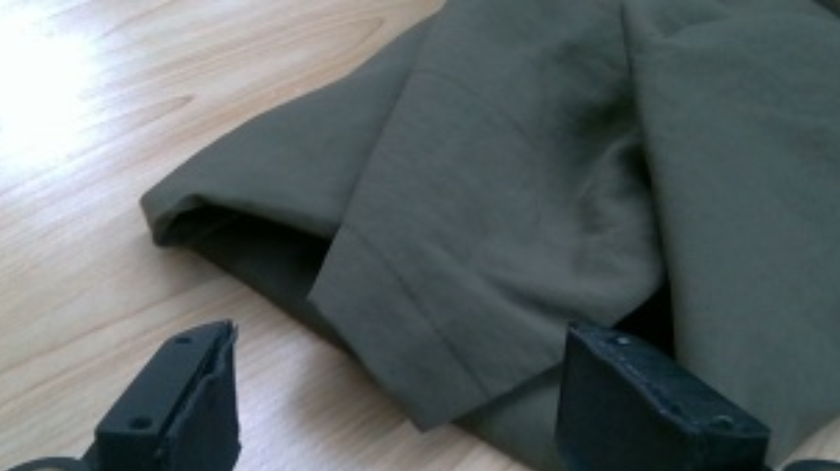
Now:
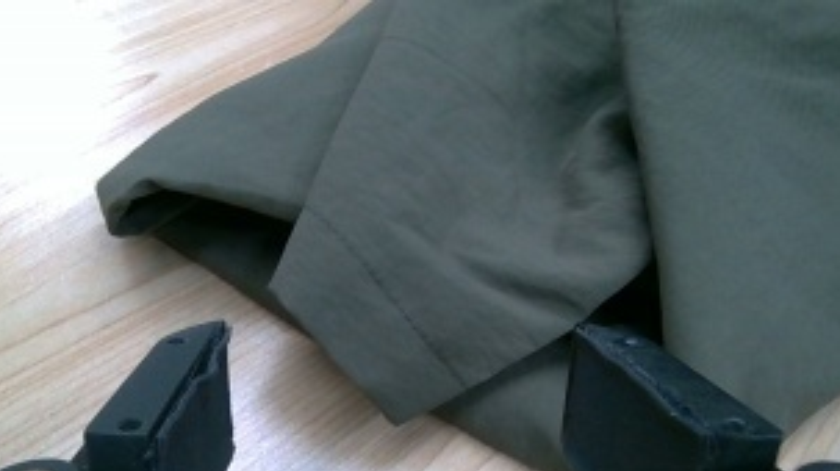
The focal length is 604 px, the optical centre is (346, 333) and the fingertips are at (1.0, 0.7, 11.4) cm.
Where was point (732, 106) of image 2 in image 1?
[739, 142]
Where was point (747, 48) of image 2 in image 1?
[751, 90]
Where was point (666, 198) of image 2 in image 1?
[678, 224]
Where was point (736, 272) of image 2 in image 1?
[742, 295]
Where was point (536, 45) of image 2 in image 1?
[555, 81]
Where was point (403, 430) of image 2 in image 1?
[426, 438]
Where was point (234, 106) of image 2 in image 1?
[273, 129]
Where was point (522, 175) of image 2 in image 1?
[543, 201]
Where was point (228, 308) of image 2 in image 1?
[261, 319]
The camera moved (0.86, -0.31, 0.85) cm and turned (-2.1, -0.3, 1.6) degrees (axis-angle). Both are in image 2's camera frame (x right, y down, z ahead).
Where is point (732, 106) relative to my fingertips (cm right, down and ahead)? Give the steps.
Match in image 1: (739, 142)
Lens distortion: small, but the point shifts too little to triangulate reliably
Estimated depth ≈ 14.9 cm
Right of the camera = (x - centre x) * depth / focal length = (732 - 346) * 14.9 / 604 = 9.5 cm
Down from the camera = (y - centre y) * depth / focal length = (106 - 333) * 14.9 / 604 = -5.6 cm
Offset = (right, down, depth) - fingertips = (9.5, -5.6, 14.9) - (1.0, 0.7, 11.4) = (8.5, -6.3, 3.5) cm
If I closed now, would that point be between the fingertips? no
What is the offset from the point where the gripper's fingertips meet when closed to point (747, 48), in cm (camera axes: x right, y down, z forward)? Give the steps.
Match in image 1: (751, 90)
Lens distortion: small, but the point shifts too little to triangulate reliably
Estimated depth ≈ 15.3 cm
Right of the camera ≈ 10.3 cm
Down from the camera ≈ -7.3 cm
Offset = (right, down, depth) - fingertips = (10.3, -7.3, 15.3) - (1.0, 0.7, 11.4) = (9.3, -8.0, 3.9) cm
If I closed now, would that point be between the fingertips? no
